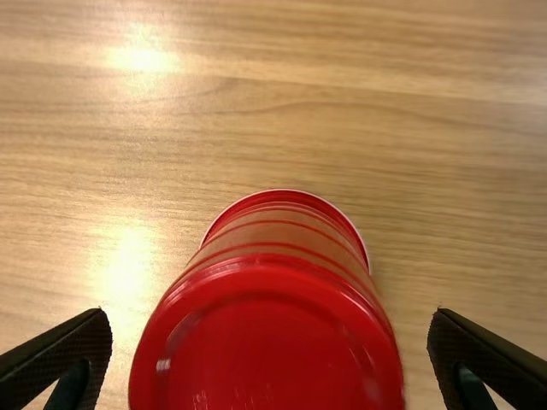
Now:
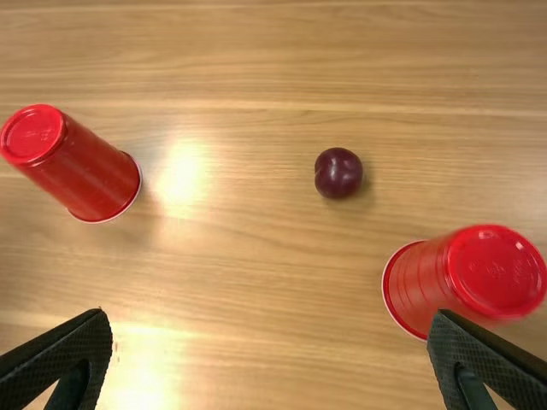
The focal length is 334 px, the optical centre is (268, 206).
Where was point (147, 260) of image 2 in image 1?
out of view
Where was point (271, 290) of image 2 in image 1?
out of view
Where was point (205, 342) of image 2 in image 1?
out of view
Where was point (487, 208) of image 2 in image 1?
out of view
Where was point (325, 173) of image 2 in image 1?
hidden
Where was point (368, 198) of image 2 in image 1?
hidden
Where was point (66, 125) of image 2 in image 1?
out of view
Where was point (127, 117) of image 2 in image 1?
out of view
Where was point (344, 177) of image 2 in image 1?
hidden
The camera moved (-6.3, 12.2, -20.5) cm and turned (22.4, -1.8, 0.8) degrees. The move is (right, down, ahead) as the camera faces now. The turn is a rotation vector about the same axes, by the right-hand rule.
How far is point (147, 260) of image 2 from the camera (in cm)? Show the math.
In image 1: out of view, so can't triangulate
Depth by eye ≈ 35.7 cm
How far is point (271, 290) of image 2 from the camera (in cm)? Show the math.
In image 1: out of view, so can't triangulate
Depth by eye ≈ 33.3 cm
